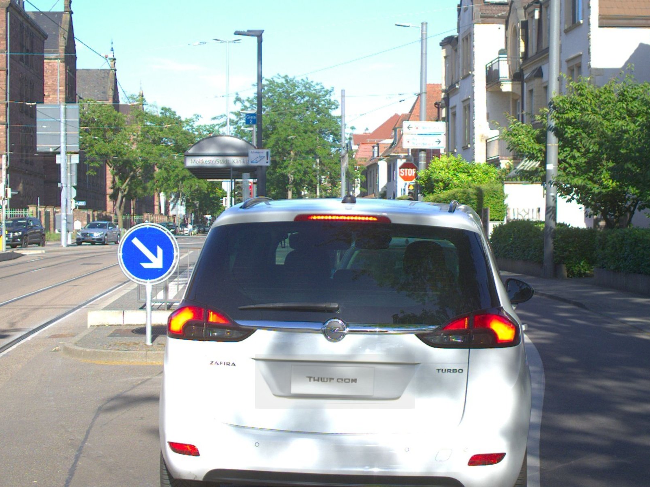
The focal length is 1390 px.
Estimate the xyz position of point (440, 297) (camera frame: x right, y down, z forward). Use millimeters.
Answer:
(518, 241, 6215)

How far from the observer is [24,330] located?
18.9 metres

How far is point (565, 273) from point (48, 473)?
27.3m

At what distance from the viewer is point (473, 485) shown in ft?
20.2

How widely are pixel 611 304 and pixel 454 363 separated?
1951cm

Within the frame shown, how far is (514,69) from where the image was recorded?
6356 centimetres

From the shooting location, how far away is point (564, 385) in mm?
13351

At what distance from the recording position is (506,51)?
219 feet

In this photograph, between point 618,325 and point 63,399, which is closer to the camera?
point 63,399

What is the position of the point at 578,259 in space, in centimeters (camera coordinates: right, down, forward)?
(621, 40, 3417)

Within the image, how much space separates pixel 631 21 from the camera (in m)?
49.4

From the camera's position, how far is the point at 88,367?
14635mm

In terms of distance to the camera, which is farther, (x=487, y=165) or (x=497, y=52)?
(x=497, y=52)

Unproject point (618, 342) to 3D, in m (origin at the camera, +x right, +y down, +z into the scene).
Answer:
(3.81, 1.28, 18.11)

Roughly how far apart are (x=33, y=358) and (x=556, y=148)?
2204 cm

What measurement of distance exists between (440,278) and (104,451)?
3.62 m

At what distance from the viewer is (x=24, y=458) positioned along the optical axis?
29.2ft

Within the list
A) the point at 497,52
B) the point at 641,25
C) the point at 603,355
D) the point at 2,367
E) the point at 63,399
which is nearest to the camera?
the point at 63,399

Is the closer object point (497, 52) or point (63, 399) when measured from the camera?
point (63, 399)

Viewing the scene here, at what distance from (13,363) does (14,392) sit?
2.55 m

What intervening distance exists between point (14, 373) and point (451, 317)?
826 cm

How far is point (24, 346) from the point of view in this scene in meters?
16.5

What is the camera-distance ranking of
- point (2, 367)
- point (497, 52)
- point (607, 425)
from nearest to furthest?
point (607, 425), point (2, 367), point (497, 52)
